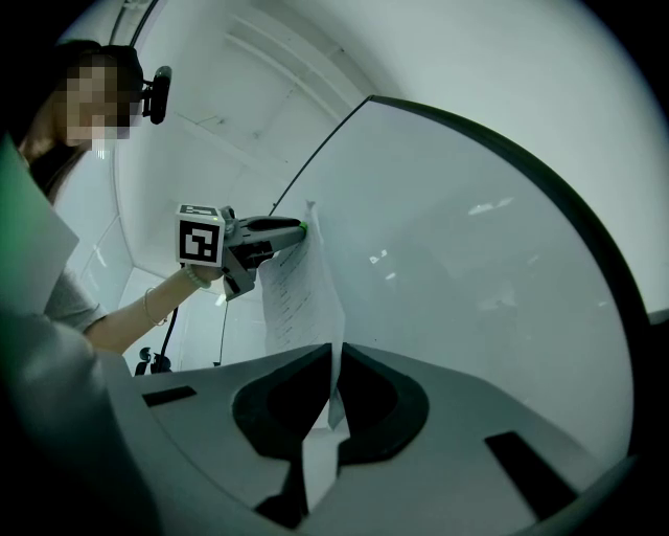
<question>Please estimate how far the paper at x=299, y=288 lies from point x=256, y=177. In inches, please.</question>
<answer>107.1 inches.</answer>
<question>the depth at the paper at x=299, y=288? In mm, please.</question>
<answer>220 millimetres.</answer>
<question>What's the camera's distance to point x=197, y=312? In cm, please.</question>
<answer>216.4 centimetres.</answer>
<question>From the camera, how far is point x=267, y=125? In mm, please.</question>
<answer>1567 millimetres.</answer>
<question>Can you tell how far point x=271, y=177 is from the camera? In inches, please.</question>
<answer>87.9 inches.</answer>
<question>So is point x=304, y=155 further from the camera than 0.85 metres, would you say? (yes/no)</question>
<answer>Yes.</answer>
